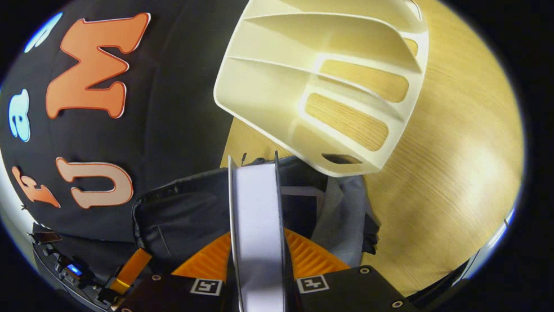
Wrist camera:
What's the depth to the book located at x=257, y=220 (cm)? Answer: 11.3
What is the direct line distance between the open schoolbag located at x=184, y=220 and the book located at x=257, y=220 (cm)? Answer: 19.3
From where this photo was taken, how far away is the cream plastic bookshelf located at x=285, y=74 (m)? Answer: 0.308
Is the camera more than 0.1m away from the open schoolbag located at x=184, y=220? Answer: Yes.
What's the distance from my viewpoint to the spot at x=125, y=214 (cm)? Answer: 59.4
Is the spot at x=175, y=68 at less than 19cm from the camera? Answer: No.
